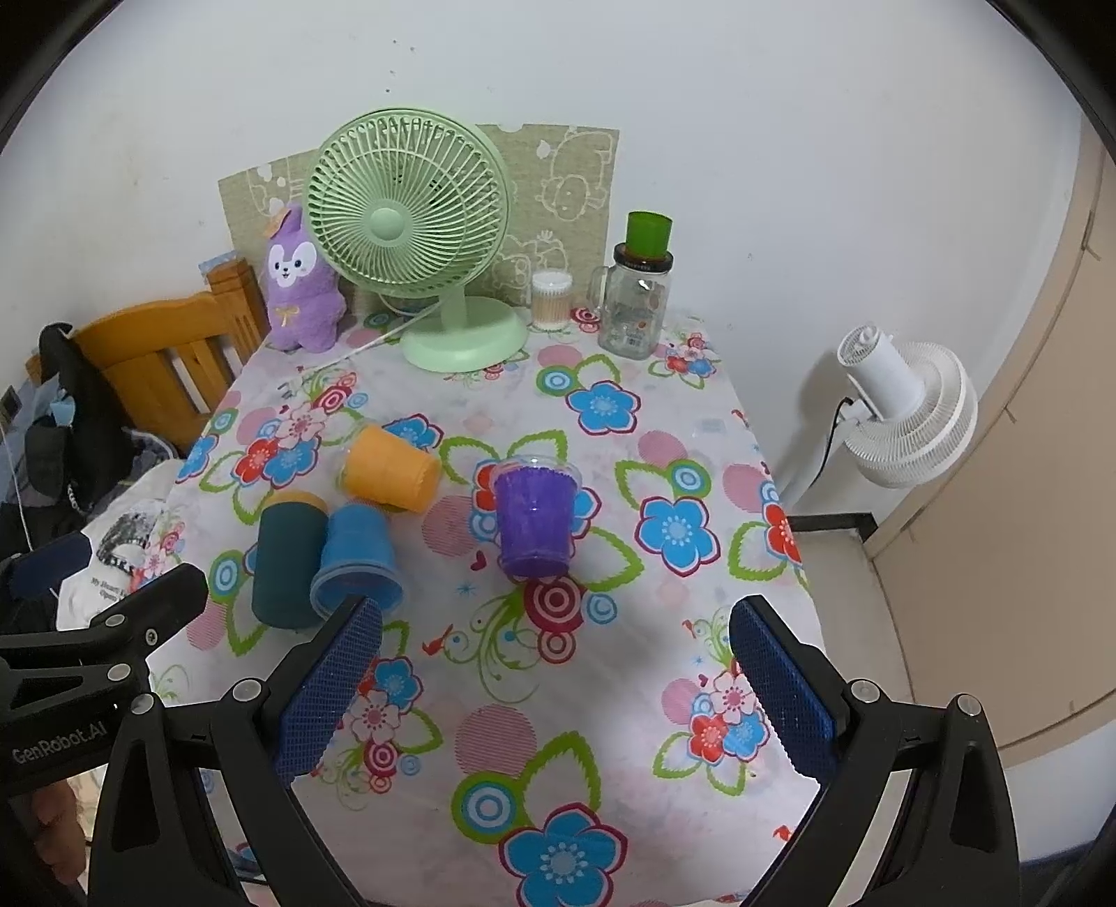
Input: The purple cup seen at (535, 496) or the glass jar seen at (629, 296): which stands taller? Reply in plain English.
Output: It's the glass jar.
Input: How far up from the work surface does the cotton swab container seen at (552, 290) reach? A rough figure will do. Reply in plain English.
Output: It stands 74 millimetres high.
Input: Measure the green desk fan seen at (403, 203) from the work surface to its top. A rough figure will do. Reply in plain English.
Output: It's 306 millimetres tall.
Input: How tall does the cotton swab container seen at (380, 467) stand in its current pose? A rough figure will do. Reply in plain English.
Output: It's 66 millimetres tall.
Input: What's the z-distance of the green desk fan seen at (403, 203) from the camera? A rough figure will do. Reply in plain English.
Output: 310 millimetres or so.
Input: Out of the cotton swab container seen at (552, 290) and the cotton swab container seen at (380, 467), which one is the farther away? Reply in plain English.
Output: Farther: the cotton swab container seen at (552, 290)
